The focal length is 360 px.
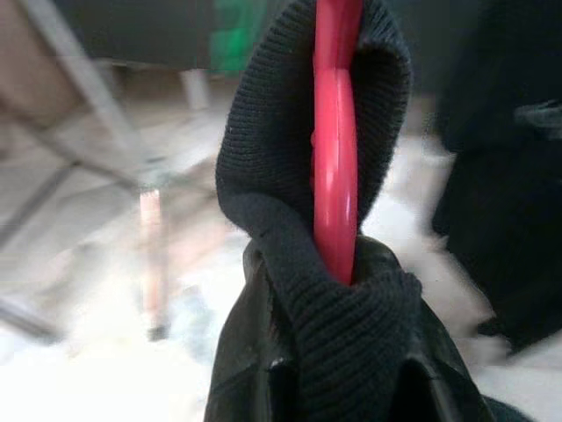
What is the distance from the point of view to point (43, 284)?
90.3cm

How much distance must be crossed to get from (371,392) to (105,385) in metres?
0.888

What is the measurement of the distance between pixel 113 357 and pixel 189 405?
0.212m

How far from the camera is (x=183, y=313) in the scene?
0.864 metres

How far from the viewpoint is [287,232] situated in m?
0.068

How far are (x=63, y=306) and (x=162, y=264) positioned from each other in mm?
248

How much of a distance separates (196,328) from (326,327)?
2.796 ft

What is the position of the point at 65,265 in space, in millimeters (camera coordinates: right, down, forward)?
(-581, 137, 941)

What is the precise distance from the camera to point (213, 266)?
3.113 feet

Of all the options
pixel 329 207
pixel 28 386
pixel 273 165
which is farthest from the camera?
pixel 28 386

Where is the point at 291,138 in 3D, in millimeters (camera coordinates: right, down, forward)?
(2, -19, 89)

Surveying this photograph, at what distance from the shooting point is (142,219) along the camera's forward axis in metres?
1.054

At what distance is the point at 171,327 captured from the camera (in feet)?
2.762

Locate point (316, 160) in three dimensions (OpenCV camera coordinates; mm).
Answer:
(6, -10, 68)

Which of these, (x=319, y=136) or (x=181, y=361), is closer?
(x=319, y=136)

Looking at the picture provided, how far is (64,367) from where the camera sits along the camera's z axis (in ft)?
2.586

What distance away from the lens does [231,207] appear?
0.093 meters

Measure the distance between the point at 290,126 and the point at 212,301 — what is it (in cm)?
85.0

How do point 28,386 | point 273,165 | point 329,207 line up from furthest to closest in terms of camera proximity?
point 28,386 → point 273,165 → point 329,207

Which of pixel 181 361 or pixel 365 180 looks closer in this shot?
pixel 365 180

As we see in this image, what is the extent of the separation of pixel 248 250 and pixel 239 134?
0.030 metres

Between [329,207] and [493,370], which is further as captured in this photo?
[493,370]

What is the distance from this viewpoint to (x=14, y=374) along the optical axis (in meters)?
0.780
